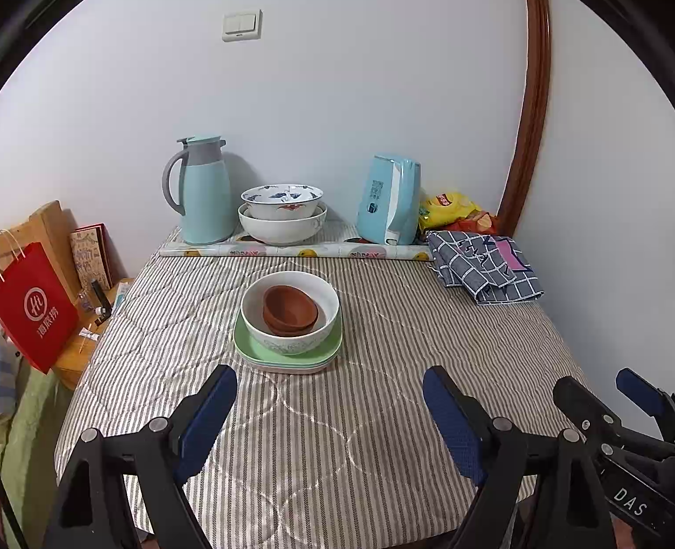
In this image, the depth of the point at (359, 68) is roughly 51.1cm.
Between the point at (144, 373) and the point at (249, 98), the one that comes first in depth is the point at (144, 373).
The picture puts the point at (480, 279) at a depth of 45.6cm.
The point at (461, 350) appears at a camera distance of 38.4cm.
The distance of the point at (461, 350) from the point at (480, 279) is about 14.9cm.
Along the camera's viewing axis, the point at (467, 221) is 62.1cm out.
